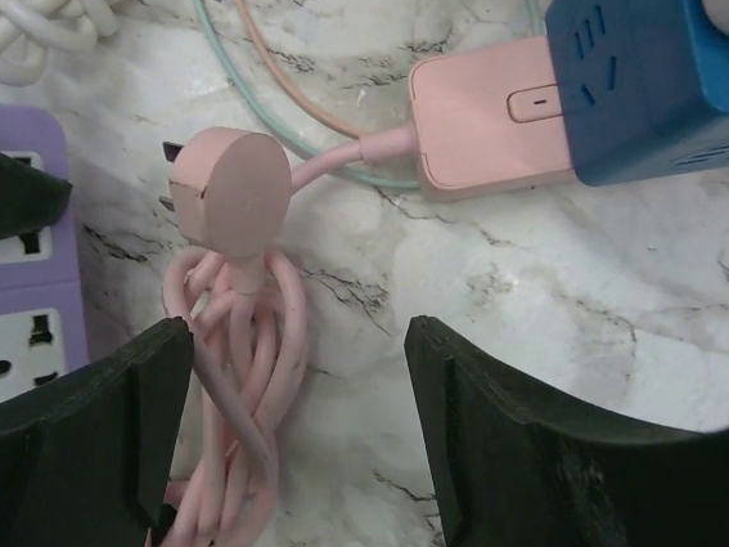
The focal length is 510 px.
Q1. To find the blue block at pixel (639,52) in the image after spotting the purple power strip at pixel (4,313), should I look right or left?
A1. right

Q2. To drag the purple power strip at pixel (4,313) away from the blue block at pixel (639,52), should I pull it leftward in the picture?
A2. yes

